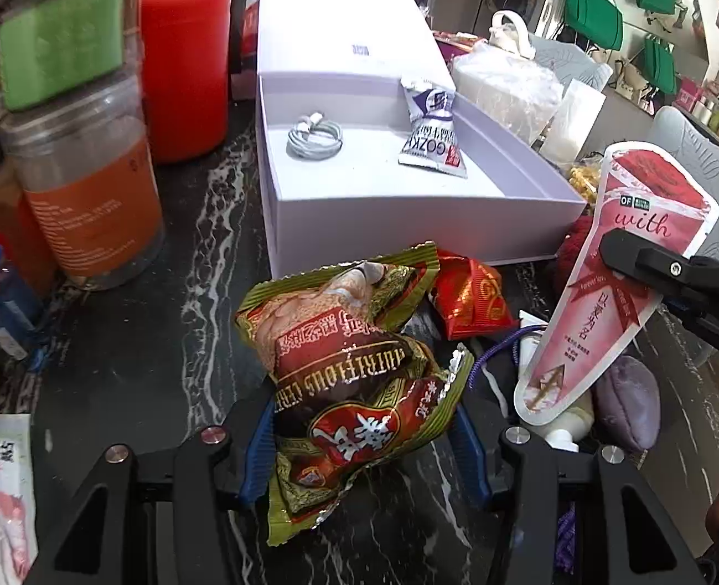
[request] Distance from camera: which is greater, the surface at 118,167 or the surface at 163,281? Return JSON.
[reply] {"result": "surface at 163,281"}
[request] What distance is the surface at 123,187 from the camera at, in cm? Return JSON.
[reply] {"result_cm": 13.5}
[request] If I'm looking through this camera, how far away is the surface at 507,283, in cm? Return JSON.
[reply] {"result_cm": 22.0}
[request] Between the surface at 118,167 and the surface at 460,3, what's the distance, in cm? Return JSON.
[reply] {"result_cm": 357.9}
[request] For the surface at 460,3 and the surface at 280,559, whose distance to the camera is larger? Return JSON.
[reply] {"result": "surface at 460,3"}
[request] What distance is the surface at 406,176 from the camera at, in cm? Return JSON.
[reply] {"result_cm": 28.0}
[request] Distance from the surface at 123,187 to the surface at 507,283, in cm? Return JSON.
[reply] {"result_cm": 24.2}
